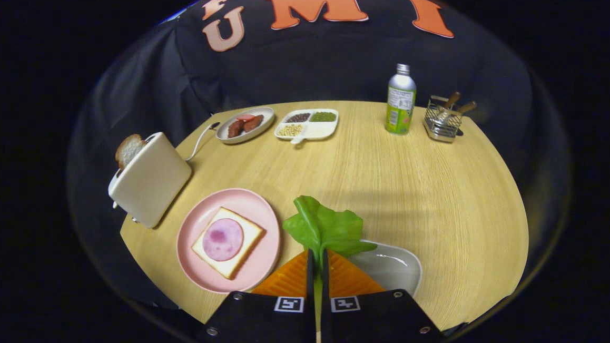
**Where in the image do you see a bread slice, and how far from the camera (in m)?**
(251, 232), 0.23m

**Point to a lettuce leaf.**
(325, 228)

**Point to the pink plate.**
(229, 239)

**Locate a white tray with one point.**
(398, 266)

